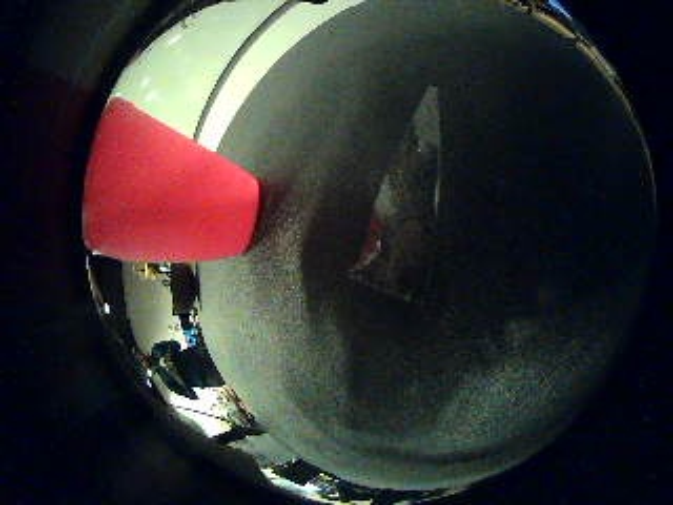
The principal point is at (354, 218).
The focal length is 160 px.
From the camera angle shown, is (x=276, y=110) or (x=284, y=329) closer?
(x=284, y=329)

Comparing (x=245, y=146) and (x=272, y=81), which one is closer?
(x=245, y=146)

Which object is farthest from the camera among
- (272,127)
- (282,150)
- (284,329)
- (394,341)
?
(272,127)

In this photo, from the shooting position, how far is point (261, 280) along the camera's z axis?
74mm

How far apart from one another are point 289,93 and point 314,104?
0.074 metres

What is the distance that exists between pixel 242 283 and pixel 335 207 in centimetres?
9.6

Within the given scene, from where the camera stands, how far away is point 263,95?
19.8cm

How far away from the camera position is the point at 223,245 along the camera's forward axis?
0.212ft

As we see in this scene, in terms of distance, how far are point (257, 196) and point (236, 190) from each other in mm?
16

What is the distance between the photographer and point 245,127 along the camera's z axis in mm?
197

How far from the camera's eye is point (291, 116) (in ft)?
0.328

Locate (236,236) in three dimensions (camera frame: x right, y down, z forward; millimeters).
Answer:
(-71, 12, 70)

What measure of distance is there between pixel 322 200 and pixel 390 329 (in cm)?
5.0

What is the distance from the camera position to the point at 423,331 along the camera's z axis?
3.5cm

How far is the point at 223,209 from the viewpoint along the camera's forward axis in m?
0.059

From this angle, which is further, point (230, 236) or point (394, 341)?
point (230, 236)

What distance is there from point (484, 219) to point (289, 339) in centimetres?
8.9

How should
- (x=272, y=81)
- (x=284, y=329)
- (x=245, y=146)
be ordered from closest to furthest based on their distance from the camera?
1. (x=284, y=329)
2. (x=245, y=146)
3. (x=272, y=81)

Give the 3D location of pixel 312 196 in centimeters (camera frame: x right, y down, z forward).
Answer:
(-2.4, -0.8, 6.5)

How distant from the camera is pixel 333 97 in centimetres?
7.7

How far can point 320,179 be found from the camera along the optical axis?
0.065 meters

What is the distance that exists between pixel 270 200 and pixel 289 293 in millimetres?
53

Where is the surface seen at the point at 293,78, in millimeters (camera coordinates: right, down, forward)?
(-86, -154, 135)
